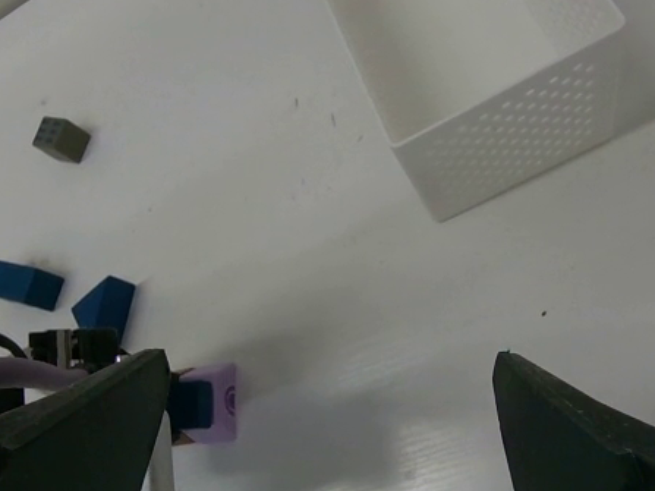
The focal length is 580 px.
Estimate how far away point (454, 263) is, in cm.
35.8
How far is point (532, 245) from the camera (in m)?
0.344
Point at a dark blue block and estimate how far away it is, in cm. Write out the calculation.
Pixel: (12, 282)
Endpoints: (16, 302), (26, 265)
Size in pixels = √((26 − 16)² + (302 − 265)²) = 38 px
Actual size ≈ 3.0 cm
Distance = focal length × actual size / size in pixels = 580 × 3.0 / 38 = 45.8 cm
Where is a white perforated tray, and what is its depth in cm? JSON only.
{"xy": [485, 46], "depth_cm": 38.8}
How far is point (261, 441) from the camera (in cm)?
37.3
